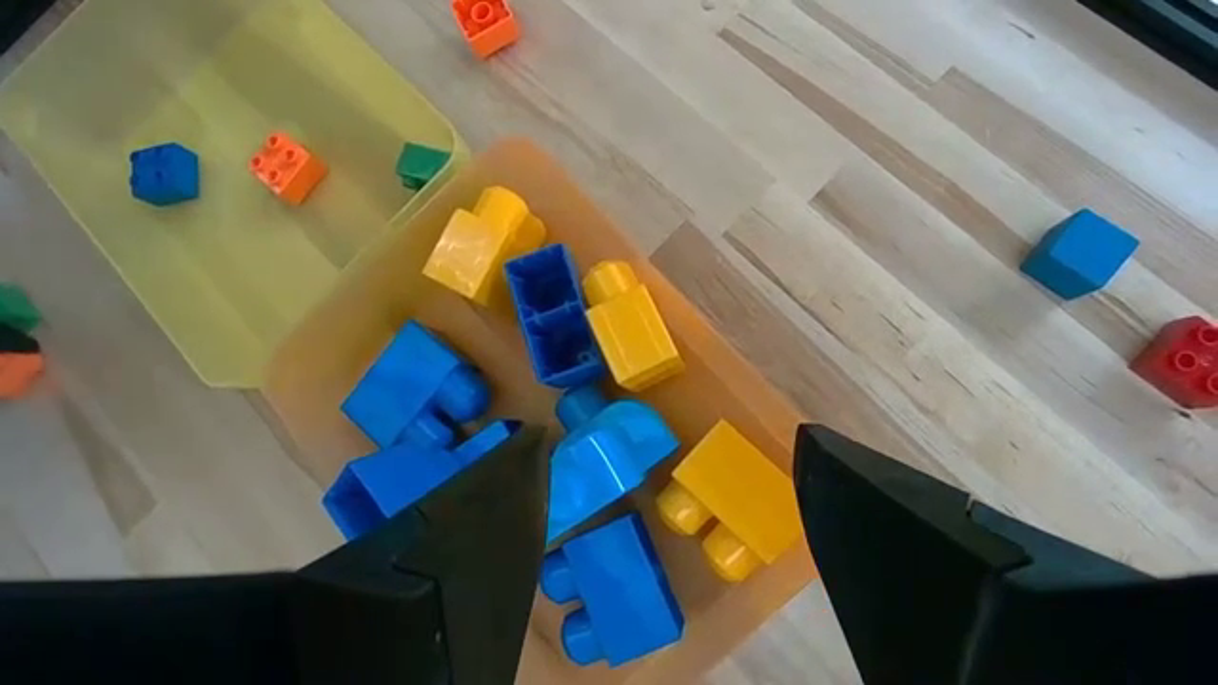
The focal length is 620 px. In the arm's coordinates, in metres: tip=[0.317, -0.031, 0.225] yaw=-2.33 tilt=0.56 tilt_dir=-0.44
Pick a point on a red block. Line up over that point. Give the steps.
Red block: at (1177, 362)
Going straight down, the gripper lands at: (722, 449)
Offset right in the image: about 0.213 m
Offset up in the image: about 0.041 m
Image right, in the arm's axes = (cos(yaw), sin(yaw)) = (cos(-2.33), sin(-2.33)) = (-0.688, -0.725)
Image up, in the arm's axes = (-sin(yaw), cos(yaw)) = (0.725, -0.688)
Move = offset right * image right + offset up * image up = 0.213 * (-0.688, -0.725) + 0.041 * (0.725, -0.688) = (-0.117, -0.183) m
Goal = tip + move = (0.317, -0.031) + (-0.117, -0.183) = (0.200, -0.214) m
Length of the move = sqrt((-0.117)^2 + (-0.183)^2) = 0.217 m
Lined up before moving (within 0.02 m)? 0.217 >= 0.02, so no
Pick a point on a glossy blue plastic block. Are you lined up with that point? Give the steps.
Glossy blue plastic block: at (543, 276)
Going straight down, the gripper lands at: (722, 449)
Offset right in the image: about -0.087 m
Offset up in the image: about 0.086 m
Image right, in the arm's axes = (cos(yaw), sin(yaw)) = (cos(-2.33), sin(-2.33)) = (-0.688, -0.725)
Image up, in the arm's axes = (-sin(yaw), cos(yaw)) = (0.725, -0.688)
Move = offset right * image right + offset up * image up = -0.087 * (-0.688, -0.725) + 0.086 * (0.725, -0.688) = (0.122, 0.004) m
Goal = tip + move = (0.317, -0.031) + (0.122, 0.004) = (0.439, -0.027) m
Length of the move = sqrt(0.122^2 + 0.004^2) = 0.122 m
Lined up (within 0.02 m)? 0.122 >= 0.02, so no
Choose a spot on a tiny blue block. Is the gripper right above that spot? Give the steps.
Tiny blue block: at (162, 179)
Going straight down, the gripper lands at: (722, 449)
Offset right in the image: about -0.352 m
Offset up in the image: about 0.169 m
Image right, in the arm's axes = (cos(yaw), sin(yaw)) = (cos(-2.33), sin(-2.33)) = (-0.688, -0.725)
Image up, in the arm's axes = (-sin(yaw), cos(yaw)) = (0.725, -0.688)
Move = offset right * image right + offset up * image up = -0.352 * (-0.688, -0.725) + 0.169 * (0.725, -0.688) = (0.365, 0.139) m
Goal = tip + move = (0.317, -0.031) + (0.365, 0.139) = (0.682, 0.108) m
Length of the move = sqrt(0.365^2 + 0.139^2) = 0.391 m
Lined up (within 0.02 m)? 0.391 >= 0.02, so no
